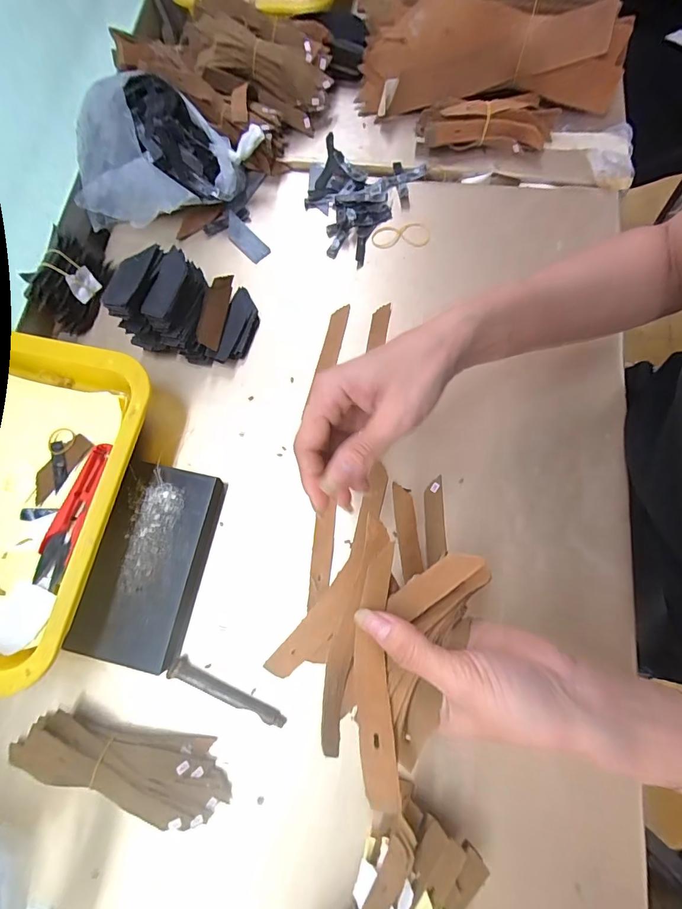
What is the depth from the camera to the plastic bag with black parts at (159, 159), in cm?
41.2
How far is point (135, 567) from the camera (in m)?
0.320
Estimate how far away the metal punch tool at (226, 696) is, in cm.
31.2
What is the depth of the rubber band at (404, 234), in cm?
42.3
